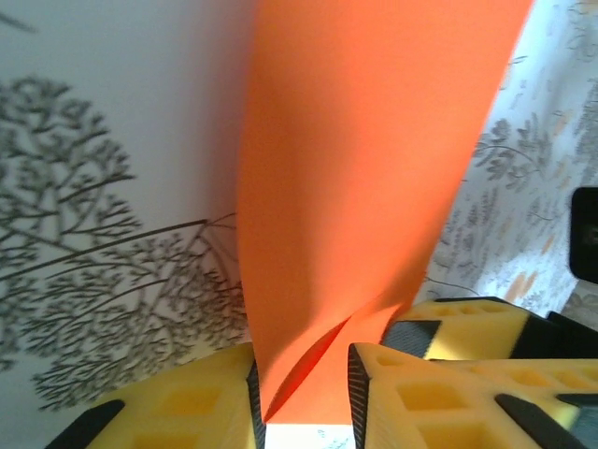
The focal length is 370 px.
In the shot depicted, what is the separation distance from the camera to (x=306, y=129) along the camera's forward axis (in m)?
0.08

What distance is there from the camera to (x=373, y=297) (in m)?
0.13

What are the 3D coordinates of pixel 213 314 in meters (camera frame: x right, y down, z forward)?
(-0.021, 0.022, 0.087)

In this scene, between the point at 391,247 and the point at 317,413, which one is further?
the point at 317,413

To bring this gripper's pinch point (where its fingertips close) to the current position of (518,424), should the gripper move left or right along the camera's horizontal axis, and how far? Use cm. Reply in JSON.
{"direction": "right", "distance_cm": 3.1}

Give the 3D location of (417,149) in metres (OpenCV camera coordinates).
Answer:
(0.035, -0.023, 0.111)

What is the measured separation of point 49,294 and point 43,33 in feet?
0.13

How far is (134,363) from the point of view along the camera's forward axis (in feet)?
0.26

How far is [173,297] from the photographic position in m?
0.08

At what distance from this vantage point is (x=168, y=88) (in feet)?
0.20

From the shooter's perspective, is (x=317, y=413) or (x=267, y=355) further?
(x=317, y=413)

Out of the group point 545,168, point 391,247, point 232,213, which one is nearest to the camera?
point 232,213

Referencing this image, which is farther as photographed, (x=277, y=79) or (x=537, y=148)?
(x=537, y=148)

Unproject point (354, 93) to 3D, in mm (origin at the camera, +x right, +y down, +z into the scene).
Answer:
(12, -31, 85)

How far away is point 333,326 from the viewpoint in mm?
118

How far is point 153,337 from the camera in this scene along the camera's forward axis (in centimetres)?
7.8

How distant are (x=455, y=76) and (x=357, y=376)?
0.09 metres

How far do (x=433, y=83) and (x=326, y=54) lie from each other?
0.139 feet

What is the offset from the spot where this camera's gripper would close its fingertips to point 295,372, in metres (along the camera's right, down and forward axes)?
(-0.004, 0.011, 0.018)

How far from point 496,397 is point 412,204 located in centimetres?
7.1

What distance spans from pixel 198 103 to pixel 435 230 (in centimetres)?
10.9

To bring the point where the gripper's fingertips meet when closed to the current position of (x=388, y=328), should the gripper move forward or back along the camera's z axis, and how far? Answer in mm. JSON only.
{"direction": "forward", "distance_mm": 54}

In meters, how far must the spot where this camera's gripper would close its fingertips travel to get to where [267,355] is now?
0.01

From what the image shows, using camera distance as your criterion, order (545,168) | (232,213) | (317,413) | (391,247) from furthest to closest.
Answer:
(545,168)
(317,413)
(391,247)
(232,213)

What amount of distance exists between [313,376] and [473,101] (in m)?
0.11

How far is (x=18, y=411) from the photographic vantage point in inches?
2.58

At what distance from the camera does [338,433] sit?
0.551ft
